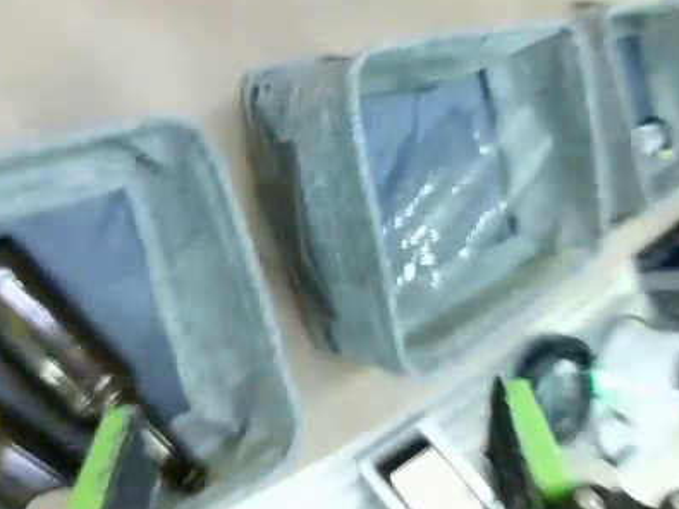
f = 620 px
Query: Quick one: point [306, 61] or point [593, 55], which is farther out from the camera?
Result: Point [593, 55]
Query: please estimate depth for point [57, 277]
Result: 35.5cm
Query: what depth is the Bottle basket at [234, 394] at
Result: 40.6cm
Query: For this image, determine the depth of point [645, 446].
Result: 92.8cm
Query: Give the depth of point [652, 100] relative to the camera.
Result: 77.0cm
